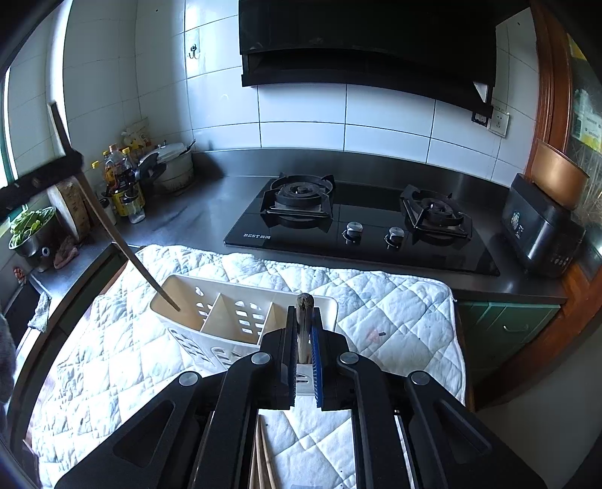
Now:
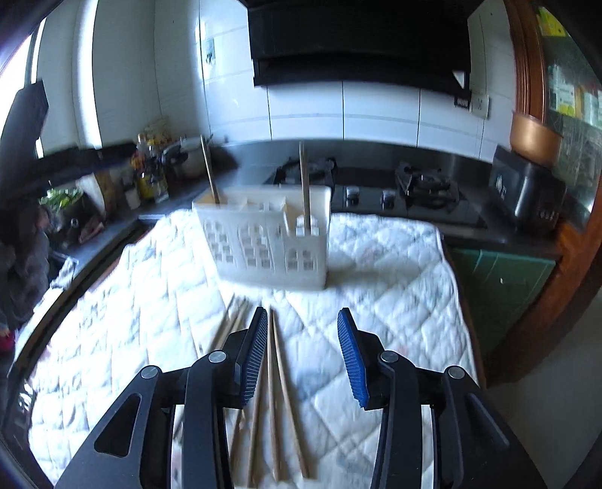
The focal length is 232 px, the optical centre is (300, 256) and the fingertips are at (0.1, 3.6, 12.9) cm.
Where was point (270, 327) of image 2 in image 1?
[258, 438]
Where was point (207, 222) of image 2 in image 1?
[172, 330]
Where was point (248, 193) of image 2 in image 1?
[224, 289]
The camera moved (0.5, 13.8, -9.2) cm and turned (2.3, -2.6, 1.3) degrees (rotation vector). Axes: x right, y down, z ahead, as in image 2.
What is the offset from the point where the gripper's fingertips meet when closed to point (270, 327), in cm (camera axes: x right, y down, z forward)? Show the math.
Same point in image 1: (258, 438)
Lens distortion: too large to triangulate
Depth ≈ 29.8 cm
Right of the camera ≈ -4.0 cm
Down from the camera ≈ 9.5 cm
Offset = (right, down, depth) - fingertips = (-4.0, 9.5, 29.8) - (0.1, 3.6, 12.9) = (-4.1, 5.9, 16.9) cm
Between the fingers? no
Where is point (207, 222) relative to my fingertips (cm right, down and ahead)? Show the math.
Same point in image 1: (172, 330)
Lens distortion: too large to triangulate
Depth ≈ 31.0 cm
Right of the camera ≈ -13.2 cm
Down from the camera ≈ -4.8 cm
Offset = (right, down, depth) - fingertips = (-13.2, -4.8, 31.0) - (0.1, 3.6, 12.9) = (-13.3, -8.4, 18.1) cm
Between the fingers? no
